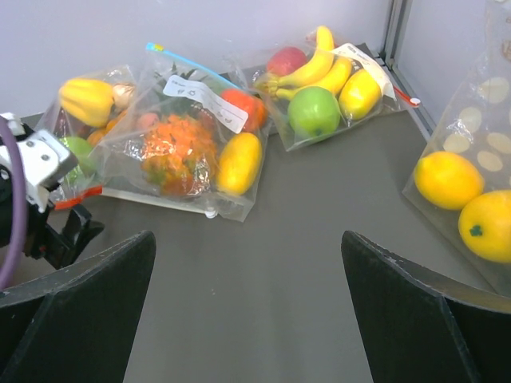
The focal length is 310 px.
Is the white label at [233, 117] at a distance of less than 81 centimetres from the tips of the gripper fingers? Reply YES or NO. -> YES
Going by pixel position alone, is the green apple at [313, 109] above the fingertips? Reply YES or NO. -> YES
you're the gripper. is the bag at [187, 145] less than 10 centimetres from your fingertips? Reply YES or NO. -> NO
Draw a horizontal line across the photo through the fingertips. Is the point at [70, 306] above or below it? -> below
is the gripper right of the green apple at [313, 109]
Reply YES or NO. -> NO
